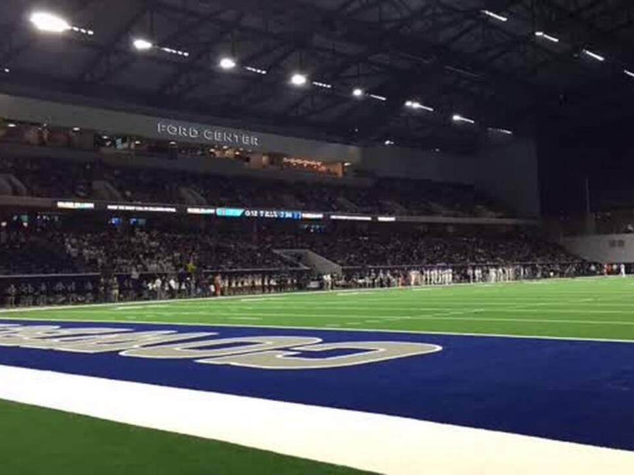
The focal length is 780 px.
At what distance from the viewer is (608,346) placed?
1004cm

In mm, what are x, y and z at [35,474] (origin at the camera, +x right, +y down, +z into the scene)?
(-1584, 1335, 4418)

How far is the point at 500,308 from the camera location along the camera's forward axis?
63.2 feet

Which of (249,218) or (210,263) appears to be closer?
(210,263)

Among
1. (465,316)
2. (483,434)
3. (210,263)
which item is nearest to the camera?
(483,434)

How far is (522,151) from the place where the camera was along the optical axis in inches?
2484

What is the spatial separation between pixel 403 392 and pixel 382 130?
50.5 m

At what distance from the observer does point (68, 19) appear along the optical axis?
3179cm

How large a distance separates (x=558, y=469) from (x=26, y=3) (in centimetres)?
3202

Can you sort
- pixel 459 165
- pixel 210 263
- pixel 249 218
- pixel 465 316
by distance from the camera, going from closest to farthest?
1. pixel 465 316
2. pixel 210 263
3. pixel 249 218
4. pixel 459 165

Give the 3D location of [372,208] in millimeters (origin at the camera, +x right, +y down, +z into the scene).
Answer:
(3828, -1970, 53458)

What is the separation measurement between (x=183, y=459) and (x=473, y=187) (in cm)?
6291

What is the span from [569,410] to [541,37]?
118 feet

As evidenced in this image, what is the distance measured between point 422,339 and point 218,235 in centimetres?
3544

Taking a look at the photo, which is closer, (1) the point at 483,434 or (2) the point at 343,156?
(1) the point at 483,434

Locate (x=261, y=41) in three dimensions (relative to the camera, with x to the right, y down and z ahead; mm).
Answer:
(-2649, -9412, 37534)

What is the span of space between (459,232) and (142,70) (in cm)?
3019

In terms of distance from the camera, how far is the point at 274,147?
154ft

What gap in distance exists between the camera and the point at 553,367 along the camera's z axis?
8.28m

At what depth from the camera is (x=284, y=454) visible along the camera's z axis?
478 cm

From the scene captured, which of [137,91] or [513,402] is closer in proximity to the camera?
[513,402]

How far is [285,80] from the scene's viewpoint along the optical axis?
42461mm

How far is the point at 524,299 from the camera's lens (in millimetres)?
23490
